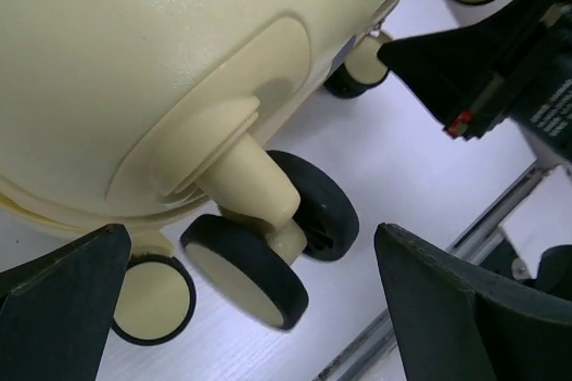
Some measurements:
**How far ahead, along the approach direction, is the wheel stem at pixel <248, 179> from the gripper fingers in mm?**
Looks like 11 mm.

**depth from camera for the twin wheel at pixel <242, 267>
I need it in mm.**
Close to 143 mm.

